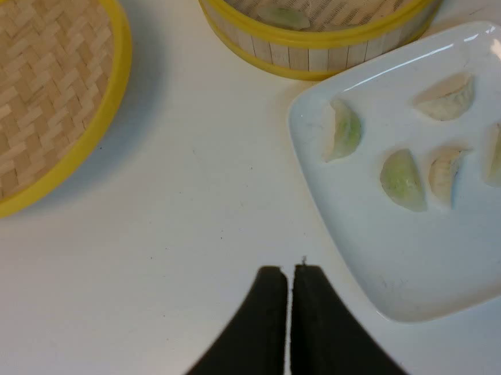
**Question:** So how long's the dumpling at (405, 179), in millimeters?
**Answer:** 52 mm

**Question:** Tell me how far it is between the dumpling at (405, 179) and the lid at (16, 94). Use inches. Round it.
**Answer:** 15 in

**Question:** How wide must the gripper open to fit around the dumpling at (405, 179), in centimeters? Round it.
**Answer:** 3 cm

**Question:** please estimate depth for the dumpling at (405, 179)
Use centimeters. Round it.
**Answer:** 45 cm

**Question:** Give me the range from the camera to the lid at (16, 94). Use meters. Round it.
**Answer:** 0.50 m

